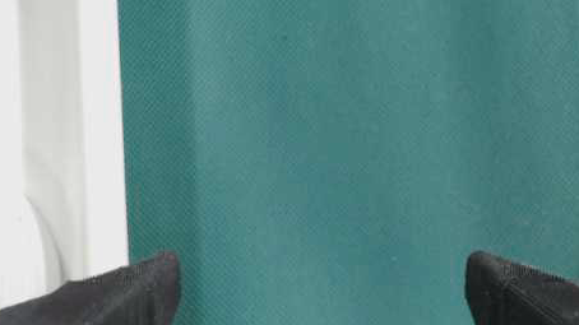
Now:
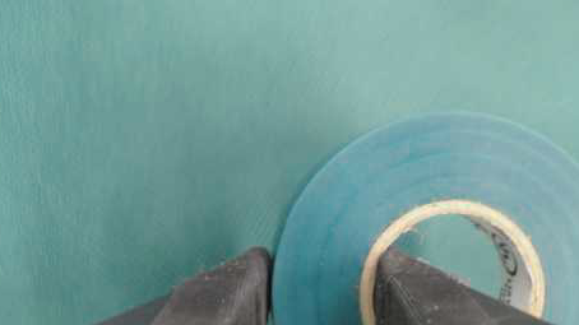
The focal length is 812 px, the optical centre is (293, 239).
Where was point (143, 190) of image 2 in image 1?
out of view
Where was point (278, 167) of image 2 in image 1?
out of view
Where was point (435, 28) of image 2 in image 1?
out of view
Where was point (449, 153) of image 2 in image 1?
out of view
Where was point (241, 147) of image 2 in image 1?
out of view
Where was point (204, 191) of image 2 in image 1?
out of view
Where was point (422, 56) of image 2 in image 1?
out of view
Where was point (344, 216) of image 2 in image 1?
out of view
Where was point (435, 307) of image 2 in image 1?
on the gripper
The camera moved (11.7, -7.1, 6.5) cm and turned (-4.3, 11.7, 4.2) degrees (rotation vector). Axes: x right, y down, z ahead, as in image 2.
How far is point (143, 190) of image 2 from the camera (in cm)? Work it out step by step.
Match in image 1: out of view, so can't triangulate
Estimated depth ≈ 19.6 cm
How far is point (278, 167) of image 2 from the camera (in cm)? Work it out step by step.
Match in image 1: out of view, so can't triangulate
Estimated depth ≈ 20.2 cm
